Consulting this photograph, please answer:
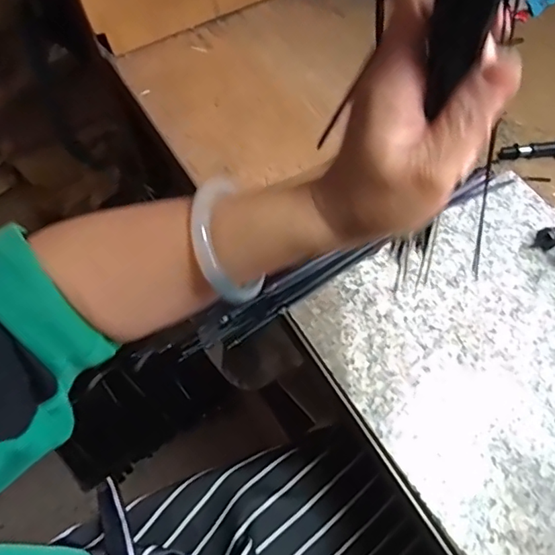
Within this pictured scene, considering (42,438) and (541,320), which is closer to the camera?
(42,438)

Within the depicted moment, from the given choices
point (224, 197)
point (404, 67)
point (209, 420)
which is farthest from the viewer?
point (209, 420)

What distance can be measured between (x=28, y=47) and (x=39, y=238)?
0.774 metres

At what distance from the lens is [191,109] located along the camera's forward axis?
0.559 meters

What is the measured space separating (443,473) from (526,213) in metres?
0.241

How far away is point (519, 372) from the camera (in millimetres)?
392

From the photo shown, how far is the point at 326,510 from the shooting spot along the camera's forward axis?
0.496 meters

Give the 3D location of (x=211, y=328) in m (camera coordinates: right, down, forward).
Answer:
(-0.048, 0.037, 0.412)

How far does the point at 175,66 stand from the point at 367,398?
1.381ft

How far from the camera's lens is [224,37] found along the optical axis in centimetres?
61.4

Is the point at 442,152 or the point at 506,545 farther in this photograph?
the point at 506,545

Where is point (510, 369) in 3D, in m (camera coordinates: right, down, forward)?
(0.180, 0.071, 0.394)

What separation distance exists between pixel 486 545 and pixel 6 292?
0.326 metres

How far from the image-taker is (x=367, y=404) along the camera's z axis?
0.389 m

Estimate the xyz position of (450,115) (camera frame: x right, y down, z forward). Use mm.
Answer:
(70, -65, 201)

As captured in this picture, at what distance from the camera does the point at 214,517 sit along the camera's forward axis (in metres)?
0.493

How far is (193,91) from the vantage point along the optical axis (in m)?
0.572

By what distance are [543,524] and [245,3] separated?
605 millimetres

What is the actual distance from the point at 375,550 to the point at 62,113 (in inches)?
40.05

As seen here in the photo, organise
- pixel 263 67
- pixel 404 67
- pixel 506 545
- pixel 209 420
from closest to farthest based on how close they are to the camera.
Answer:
1. pixel 404 67
2. pixel 506 545
3. pixel 263 67
4. pixel 209 420

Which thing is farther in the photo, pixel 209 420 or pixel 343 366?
pixel 209 420

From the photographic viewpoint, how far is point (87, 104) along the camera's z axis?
3.735ft

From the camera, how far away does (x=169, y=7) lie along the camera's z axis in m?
0.575
